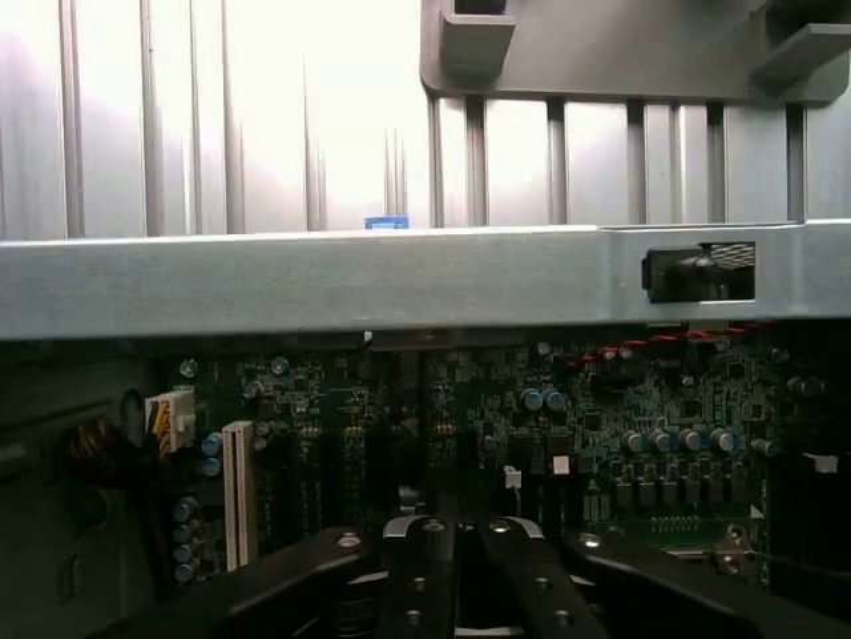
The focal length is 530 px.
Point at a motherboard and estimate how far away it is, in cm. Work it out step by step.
Location: (642, 431)
Edges: (173, 468), (808, 433)
Apparent span = sqrt((808 - 173)**2 + (468 - 433)**2) = 636 px
Physical span ~ 29.2 cm
Depth = focal length * physical span / apparent span = 530 * 29.2 / 636 = 24.3 cm
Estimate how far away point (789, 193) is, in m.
0.26
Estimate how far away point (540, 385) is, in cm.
23.8
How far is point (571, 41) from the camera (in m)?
0.25
